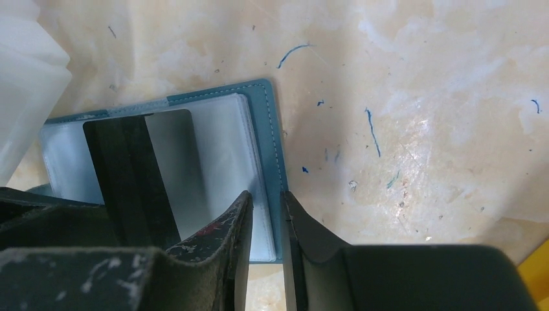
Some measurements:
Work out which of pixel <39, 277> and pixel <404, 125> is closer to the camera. pixel <39, 277>
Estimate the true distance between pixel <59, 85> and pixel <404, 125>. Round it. approx. 7 inches
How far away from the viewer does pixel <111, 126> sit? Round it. approx. 6 inches
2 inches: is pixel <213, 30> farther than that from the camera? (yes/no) yes
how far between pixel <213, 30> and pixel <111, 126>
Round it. approx. 3 inches
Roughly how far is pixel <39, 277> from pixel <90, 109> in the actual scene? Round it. approx. 7 inches
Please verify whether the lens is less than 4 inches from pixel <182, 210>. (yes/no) no
